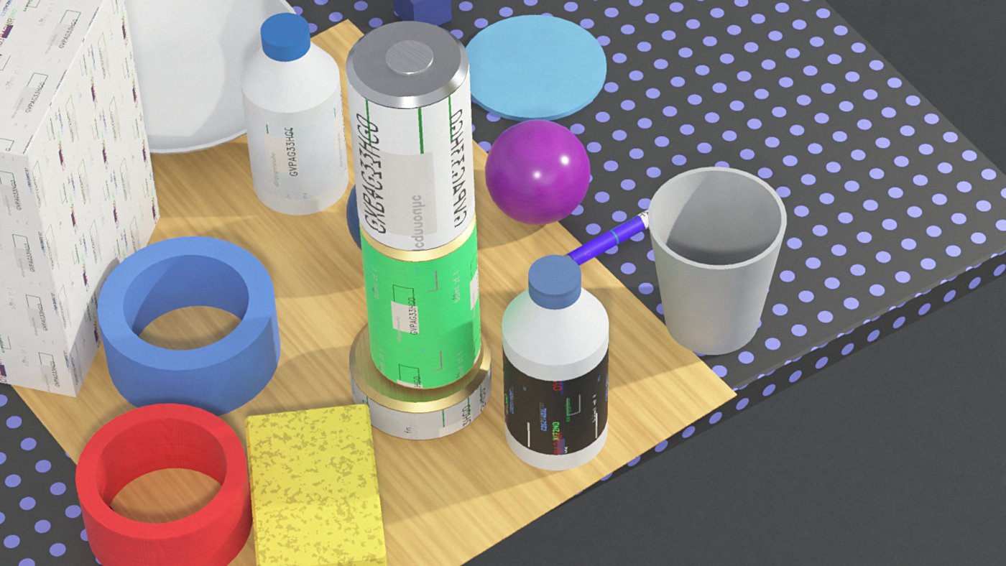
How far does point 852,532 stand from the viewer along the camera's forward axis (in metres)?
2.410

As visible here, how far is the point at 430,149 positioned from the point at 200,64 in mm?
425

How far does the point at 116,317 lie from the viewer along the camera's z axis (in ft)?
5.666

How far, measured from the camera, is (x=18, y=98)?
5.303 feet

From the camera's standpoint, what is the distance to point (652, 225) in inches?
67.15

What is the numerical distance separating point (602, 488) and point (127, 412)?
2.726ft

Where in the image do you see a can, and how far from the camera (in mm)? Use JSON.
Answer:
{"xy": [412, 139], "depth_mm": 1538}

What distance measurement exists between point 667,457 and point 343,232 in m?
0.701

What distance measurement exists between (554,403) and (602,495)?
794mm

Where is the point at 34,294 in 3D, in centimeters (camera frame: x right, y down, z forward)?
(-27.3, 0.7, 168.0)

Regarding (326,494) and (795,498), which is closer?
(326,494)

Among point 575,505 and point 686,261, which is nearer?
point 686,261

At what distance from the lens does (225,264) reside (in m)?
1.755

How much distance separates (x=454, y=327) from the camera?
5.460ft

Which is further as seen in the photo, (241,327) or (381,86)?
(241,327)

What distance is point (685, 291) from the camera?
5.617 feet

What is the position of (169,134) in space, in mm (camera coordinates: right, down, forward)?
(-219, -97, 1888)

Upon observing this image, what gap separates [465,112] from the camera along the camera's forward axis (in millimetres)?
1551
